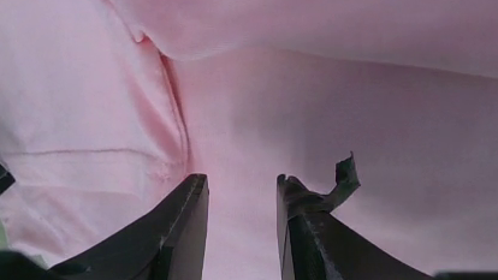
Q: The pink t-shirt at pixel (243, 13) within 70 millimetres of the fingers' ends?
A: Yep
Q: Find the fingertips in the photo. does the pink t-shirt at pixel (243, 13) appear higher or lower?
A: Higher
